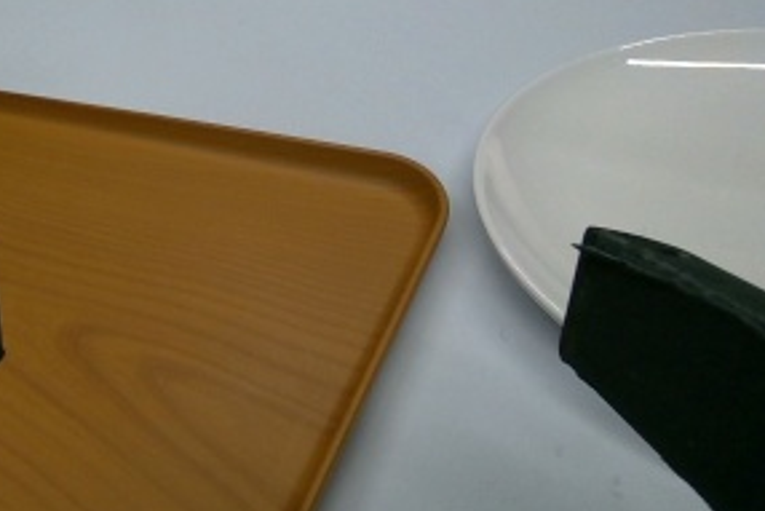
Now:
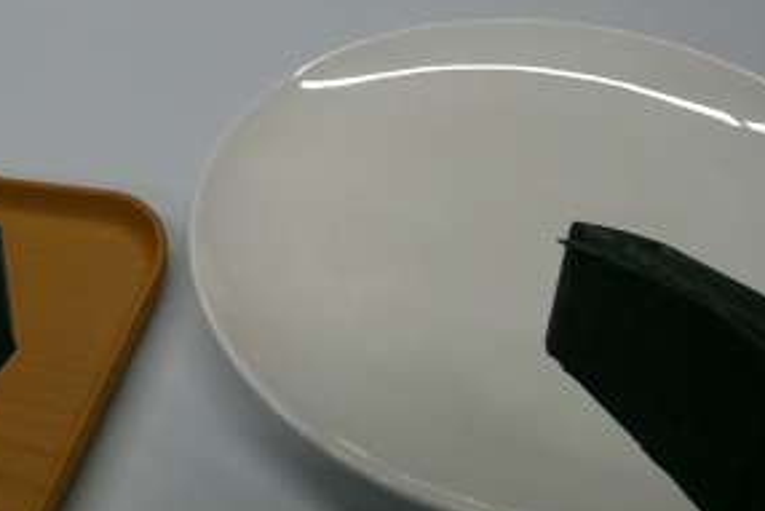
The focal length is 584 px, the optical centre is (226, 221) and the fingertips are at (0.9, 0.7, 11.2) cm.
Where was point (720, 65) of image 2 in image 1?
out of view
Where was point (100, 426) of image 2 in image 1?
[387, 351]
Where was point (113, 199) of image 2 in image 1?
[386, 159]
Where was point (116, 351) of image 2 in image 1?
[402, 287]
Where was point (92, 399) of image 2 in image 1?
[381, 325]
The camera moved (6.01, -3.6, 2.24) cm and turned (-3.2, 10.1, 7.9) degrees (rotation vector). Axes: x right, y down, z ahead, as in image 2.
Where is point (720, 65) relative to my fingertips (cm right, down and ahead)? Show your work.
Same point in image 1: out of view, so can't triangulate
Depth ≈ 21.4 cm
Right of the camera ≈ 18.3 cm
Down from the camera ≈ -5.8 cm
From the fingertips = (right, down, depth) - fingertips = (18.3, -5.8, 21.4) - (0.9, 0.7, 11.2) = (17.4, -6.5, 10.2) cm
Between the fingers? no
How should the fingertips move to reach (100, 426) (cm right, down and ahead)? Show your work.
Same point in image 1: (387, 351)
Lens distortion: small
Without the rotation = (387, 351) rotated by (3.2, -10.1, -7.9) degrees = (293, 298)
Disparity in x = 293 - 100 = 193 px
Pixels from centre = 293 - 226 = 67 px
Depth = (focal length · move right - pixels from centre · move ahead) / disparity = (584 · 6.01 - 67 · 2.24) / 193 = (3509.84 - 150.08) / 193 = 3359.76 / 193 = 17.4 cm
Right of the camera = (x - centre x) · depth / focal length = (100 - 226) · 17.4 / 584 = -3.8 cm
Down from the camera = (y - centre y) · depth / focal length = (426 - 221) · 17.4 / 584 = 6.1 cm
From the fingertips = (right, down, depth) - fingertips = (-3.8, 6.1, 17.4) - (0.9, 0.7, 11.2) = (-4.7, 5.4, 6.2) cm
Between the fingers? no
